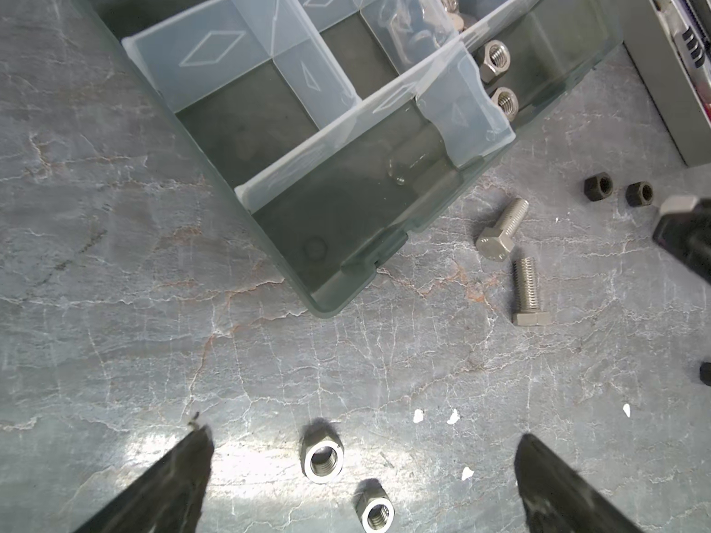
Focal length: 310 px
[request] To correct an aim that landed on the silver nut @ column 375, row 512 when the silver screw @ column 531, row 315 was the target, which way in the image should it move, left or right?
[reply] right
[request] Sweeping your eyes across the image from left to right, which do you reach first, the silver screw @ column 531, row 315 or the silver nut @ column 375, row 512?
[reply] the silver nut
